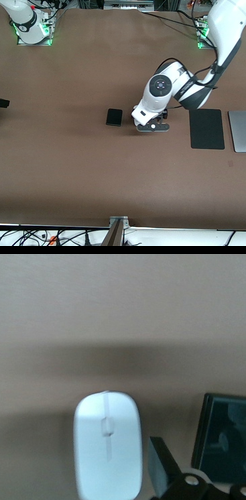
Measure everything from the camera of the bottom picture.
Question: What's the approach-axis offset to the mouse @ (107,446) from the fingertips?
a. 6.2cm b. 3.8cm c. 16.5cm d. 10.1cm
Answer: a.

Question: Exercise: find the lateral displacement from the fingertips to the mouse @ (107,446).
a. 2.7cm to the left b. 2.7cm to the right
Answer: b.

